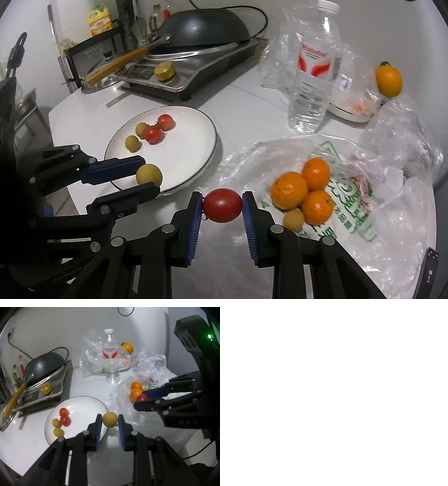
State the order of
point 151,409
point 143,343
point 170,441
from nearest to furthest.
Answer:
point 151,409, point 170,441, point 143,343

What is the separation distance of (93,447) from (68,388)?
35.3 centimetres

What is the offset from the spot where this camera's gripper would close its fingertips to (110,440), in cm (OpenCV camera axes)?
(0.2, 6.5, 4.2)

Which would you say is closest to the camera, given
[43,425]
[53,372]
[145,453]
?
[145,453]

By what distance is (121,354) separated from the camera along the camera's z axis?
16.46 inches

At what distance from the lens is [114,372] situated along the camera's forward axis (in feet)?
1.097

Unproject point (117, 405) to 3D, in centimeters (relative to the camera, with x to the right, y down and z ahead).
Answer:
(2.3, 2.6, 23.7)

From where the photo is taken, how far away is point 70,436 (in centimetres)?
17.3

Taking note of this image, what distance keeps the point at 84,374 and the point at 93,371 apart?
53mm

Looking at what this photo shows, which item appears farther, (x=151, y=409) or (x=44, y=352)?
(x=44, y=352)

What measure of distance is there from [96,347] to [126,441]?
13.93 inches

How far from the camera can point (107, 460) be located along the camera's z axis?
134 mm

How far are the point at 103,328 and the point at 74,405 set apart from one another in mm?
581

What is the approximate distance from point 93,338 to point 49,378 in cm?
30.6

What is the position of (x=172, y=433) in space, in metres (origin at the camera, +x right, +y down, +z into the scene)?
(0.162, 0.097, 0.155)

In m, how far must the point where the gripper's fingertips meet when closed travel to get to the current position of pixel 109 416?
0.013

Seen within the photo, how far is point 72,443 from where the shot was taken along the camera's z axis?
0.211ft

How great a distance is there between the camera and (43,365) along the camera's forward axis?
0.952 ft

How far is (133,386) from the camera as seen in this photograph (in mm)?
269

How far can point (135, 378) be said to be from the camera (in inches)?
12.43

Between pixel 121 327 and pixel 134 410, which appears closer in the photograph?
pixel 134 410

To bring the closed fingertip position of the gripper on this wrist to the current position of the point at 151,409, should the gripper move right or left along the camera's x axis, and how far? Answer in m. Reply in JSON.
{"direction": "right", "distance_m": 0.061}

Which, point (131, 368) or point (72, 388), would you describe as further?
point (131, 368)

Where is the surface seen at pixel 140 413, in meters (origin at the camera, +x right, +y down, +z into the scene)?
(0.085, 0.050, 0.219)

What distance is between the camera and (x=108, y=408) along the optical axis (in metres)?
0.240

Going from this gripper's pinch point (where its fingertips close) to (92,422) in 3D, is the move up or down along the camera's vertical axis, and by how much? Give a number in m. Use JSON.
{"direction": "down", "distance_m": 0.033}

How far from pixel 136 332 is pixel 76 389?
66.8cm
